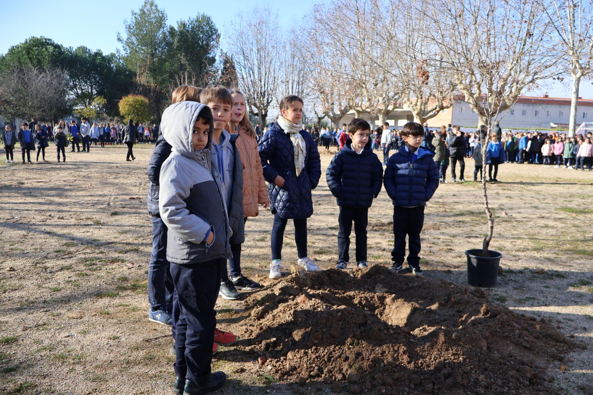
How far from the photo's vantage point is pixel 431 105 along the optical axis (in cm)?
3712

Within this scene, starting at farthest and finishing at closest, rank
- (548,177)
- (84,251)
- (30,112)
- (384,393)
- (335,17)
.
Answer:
(30,112), (335,17), (548,177), (84,251), (384,393)

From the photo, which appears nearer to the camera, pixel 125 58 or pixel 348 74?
pixel 348 74

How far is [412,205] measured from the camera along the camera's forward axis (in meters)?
5.47

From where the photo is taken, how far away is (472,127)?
6212 cm

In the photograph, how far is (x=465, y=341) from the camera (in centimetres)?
339

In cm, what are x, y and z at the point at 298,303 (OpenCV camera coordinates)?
(1, 91, 394)

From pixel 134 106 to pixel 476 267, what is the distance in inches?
1740

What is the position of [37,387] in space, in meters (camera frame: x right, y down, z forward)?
(-1.69, 1.24, 3.00)

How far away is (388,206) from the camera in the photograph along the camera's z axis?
35.2 ft

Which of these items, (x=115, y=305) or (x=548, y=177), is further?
(x=548, y=177)

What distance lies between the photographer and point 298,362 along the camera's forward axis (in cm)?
331

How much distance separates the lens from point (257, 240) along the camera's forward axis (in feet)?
23.6

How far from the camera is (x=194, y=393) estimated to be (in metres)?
2.88

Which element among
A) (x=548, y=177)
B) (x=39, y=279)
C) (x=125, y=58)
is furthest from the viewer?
(x=125, y=58)

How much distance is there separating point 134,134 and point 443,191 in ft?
48.2

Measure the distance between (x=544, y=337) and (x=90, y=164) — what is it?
1942 cm

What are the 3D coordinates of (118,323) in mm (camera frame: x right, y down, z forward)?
(-1559, 1104, 4031)

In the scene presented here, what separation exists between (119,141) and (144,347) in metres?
42.3

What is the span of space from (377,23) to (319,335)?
27.9 metres

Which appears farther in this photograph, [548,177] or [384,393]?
[548,177]

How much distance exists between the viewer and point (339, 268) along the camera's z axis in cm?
564

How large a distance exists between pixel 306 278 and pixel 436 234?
405 cm
